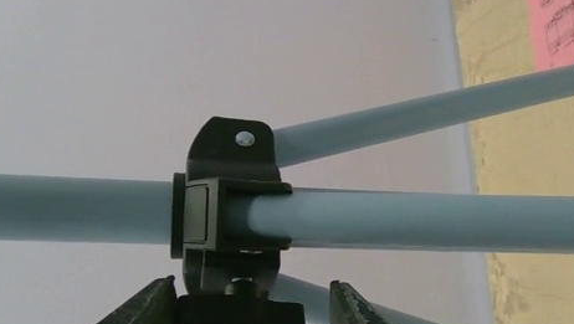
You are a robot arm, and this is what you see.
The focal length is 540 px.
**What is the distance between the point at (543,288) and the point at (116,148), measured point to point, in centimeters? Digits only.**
44.3

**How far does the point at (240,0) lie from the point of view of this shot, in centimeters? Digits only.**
66.6

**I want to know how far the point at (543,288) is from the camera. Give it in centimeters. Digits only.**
46.1

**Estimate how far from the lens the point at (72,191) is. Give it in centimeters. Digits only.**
14.9

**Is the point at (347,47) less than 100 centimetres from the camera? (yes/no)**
yes

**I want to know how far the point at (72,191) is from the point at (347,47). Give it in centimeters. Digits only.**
55.6

